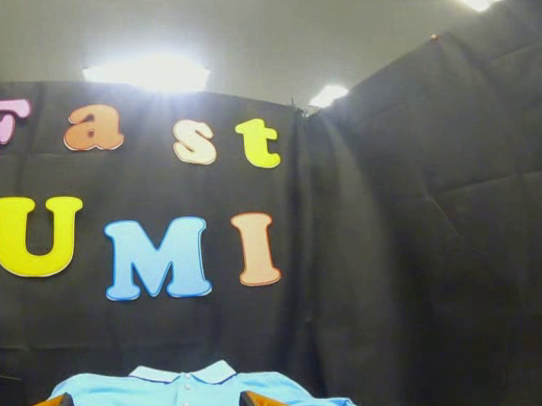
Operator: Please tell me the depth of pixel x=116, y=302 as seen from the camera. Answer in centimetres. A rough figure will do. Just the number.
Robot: 97
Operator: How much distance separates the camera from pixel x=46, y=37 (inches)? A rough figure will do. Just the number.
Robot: 83
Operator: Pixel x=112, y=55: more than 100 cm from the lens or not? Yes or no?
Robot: yes
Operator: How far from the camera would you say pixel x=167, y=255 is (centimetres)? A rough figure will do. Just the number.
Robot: 110
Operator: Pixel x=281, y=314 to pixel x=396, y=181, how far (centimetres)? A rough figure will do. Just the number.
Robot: 66
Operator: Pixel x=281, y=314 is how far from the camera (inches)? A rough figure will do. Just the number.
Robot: 46
